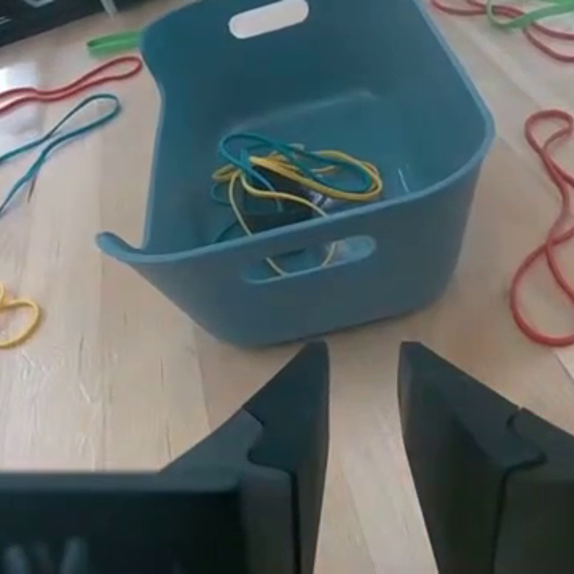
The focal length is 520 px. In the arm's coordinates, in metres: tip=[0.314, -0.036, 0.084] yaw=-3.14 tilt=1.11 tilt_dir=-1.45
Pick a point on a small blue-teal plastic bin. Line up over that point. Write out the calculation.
Small blue-teal plastic bin: at (346, 82)
Where the gripper would land: (410, 517)
Gap right in the image ≈ -0.008 m
Gap up in the image ≈ 0.256 m
Image right, in the arm's axes = (cos(yaw), sin(yaw)) = (cos(-3.14), sin(-3.14)) = (-1.000, -0.002)
Image up, in the arm's axes = (-sin(yaw), cos(yaw)) = (0.002, -1.000)
Move = gap right * image right + gap up * image up = -0.008 * (-1.000, -0.002) + 0.256 * (0.002, -1.000) = (0.009, -0.256) m
Target = tip + move = (0.314, -0.036) + (0.009, -0.256) = (0.323, -0.292) m
Distance to move = sqrt(0.009^2 + (-0.256)^2) = 0.256 m
Lined up to begin with (within 0.02 m)? 0.256 >= 0.02, so no
